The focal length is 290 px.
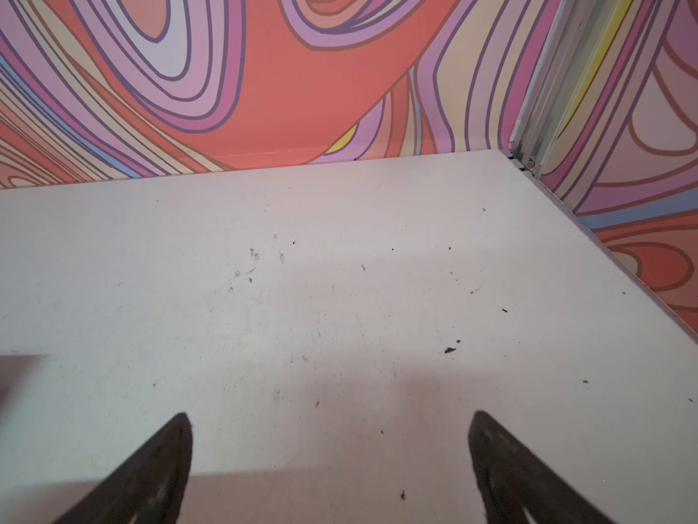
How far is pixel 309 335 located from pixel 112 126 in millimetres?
379

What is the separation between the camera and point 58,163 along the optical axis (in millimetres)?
374

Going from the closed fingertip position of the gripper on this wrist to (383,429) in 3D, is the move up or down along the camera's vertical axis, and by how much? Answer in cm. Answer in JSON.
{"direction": "down", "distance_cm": 3.7}

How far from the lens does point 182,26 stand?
0.996 feet

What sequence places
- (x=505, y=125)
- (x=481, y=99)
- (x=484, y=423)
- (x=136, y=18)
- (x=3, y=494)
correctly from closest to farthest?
1. (x=484, y=423)
2. (x=3, y=494)
3. (x=136, y=18)
4. (x=481, y=99)
5. (x=505, y=125)

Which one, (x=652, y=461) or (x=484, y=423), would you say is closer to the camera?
(x=484, y=423)

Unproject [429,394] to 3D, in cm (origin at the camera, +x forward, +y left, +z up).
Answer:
(18.0, -4.7, -7.4)

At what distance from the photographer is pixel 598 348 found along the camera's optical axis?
0.201 meters

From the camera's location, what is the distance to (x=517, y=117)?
40.7cm

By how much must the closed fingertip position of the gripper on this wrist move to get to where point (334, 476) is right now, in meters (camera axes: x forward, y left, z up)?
(0.057, 0.000, -0.053)

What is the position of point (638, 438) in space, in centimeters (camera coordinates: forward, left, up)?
(16.6, -15.1, -8.6)

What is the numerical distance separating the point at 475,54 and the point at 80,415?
1.579ft

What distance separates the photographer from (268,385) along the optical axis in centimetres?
18.3

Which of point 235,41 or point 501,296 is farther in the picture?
point 235,41

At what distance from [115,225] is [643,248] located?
0.533 m

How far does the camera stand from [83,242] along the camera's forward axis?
28.0 cm

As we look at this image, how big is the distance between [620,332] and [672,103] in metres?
0.202

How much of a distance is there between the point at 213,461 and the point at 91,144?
1.390ft

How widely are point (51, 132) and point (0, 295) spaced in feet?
0.770

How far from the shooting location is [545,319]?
0.216 meters

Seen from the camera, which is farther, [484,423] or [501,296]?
[501,296]

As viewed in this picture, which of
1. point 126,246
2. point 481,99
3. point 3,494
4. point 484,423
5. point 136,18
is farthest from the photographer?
point 481,99

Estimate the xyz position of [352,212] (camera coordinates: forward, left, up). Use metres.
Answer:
(0.306, -0.002, 0.048)

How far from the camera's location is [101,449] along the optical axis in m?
0.157

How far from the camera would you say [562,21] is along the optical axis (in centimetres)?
33.8

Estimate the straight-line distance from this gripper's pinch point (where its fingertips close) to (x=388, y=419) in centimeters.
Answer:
8.8

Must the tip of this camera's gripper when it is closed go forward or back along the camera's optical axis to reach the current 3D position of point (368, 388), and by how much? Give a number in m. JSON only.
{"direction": "forward", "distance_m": 0.087}
